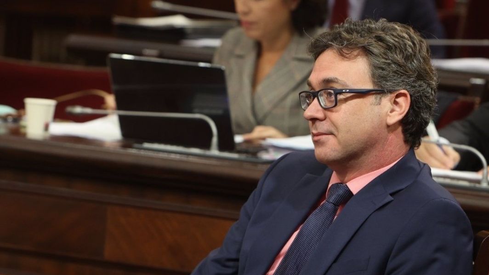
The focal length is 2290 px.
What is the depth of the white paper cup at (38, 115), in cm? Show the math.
Edge pixels: (40, 98), (40, 139)
True size ≈ 11.8 cm
Size in pixels = 139 − 98 = 41 px
Depth = focal length × true size / size in pixels = 2290 × 11.8 / 41 = 659.1 cm
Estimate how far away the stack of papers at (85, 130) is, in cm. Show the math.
Edge pixels: (50, 134), (119, 126)
True size ≈ 21.0 cm
Size in pixels = √((119 − 50)² + (134 − 126)²) = 69 px
Depth = focal length × true size / size in pixels = 2290 × 21.0 / 69 = 697.0 cm
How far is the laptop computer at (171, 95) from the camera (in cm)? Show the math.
Edge pixels: (113, 94), (229, 106)
True size ≈ 32.1 cm
Size in pixels = √((229 − 113)² + (106 − 94)²) = 117 px
Depth = focal length × true size / size in pixels = 2290 × 32.1 / 117 = 628.3 cm
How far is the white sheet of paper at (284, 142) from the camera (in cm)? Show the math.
Edge pixels: (263, 145), (312, 140)
True size ≈ 13.7 cm
Size in pixels = √((312 − 263)² + (145 − 140)²) = 49 px
Depth = focal length × true size / size in pixels = 2290 × 13.7 / 49 = 640.3 cm
